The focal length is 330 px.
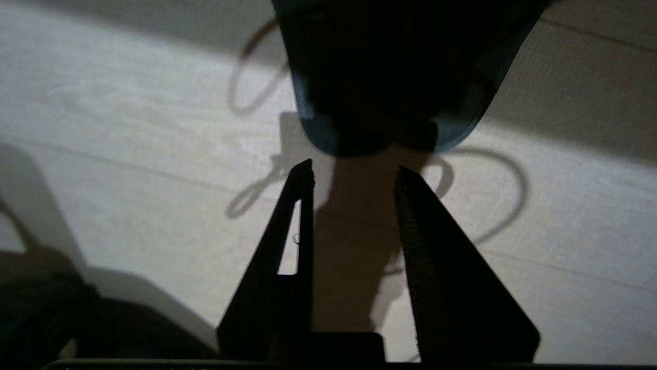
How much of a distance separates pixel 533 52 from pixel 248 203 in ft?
0.83

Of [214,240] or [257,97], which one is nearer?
[257,97]

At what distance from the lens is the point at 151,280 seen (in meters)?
0.37

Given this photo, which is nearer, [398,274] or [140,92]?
[140,92]

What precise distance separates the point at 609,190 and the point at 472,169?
117 mm

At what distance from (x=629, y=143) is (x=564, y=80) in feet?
0.26

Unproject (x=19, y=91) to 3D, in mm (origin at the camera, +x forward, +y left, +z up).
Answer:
(261, 248, 75)

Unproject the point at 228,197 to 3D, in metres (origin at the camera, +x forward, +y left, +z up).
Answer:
(0.300, 0.092, -0.010)

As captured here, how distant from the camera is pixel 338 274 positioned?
1.118 feet

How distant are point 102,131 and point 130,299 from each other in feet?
0.70

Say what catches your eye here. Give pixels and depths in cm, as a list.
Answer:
- slippers [384,103]: 22.4 cm

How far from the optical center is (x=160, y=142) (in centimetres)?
27.6

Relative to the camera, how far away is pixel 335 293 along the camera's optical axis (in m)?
0.36

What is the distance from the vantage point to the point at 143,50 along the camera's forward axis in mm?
239

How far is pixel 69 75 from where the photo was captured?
0.827 feet

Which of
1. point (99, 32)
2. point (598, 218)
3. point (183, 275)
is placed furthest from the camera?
point (183, 275)

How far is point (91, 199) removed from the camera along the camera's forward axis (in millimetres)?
312

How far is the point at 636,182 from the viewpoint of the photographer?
0.27 metres
